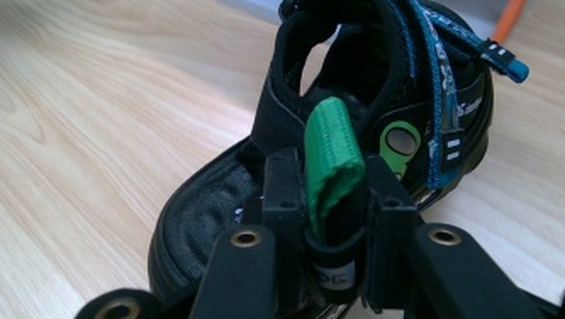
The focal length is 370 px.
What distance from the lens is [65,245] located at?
0.689 ft

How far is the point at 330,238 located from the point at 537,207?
0.159 meters

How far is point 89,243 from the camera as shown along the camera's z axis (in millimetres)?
208

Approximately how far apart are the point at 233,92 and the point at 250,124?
0.033 metres

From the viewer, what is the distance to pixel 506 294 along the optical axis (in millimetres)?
54

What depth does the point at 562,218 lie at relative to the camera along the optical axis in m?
0.181

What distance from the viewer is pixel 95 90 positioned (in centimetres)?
27.8

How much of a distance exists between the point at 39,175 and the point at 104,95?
7.1cm

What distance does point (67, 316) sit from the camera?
0.188 m

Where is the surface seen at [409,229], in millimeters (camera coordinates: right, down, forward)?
(25, 14, 73)

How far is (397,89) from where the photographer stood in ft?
0.358

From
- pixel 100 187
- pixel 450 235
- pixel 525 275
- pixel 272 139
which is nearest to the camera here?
pixel 450 235

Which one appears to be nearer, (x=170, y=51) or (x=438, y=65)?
(x=438, y=65)

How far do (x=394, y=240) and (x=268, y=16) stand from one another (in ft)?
0.852

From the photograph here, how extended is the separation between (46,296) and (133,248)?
0.048 meters

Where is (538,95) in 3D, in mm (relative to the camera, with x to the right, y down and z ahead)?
(159, -40, 223)

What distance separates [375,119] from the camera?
0.113 m

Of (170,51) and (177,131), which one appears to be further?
(170,51)

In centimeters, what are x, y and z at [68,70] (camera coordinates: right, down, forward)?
(-17.1, -7.2, 29.6)

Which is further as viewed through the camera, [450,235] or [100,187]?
[100,187]

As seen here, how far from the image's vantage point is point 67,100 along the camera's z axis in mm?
276

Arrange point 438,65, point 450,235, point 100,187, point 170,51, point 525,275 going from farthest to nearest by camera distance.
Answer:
point 170,51 → point 100,187 → point 525,275 → point 438,65 → point 450,235

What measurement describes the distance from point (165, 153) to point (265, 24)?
0.135 metres
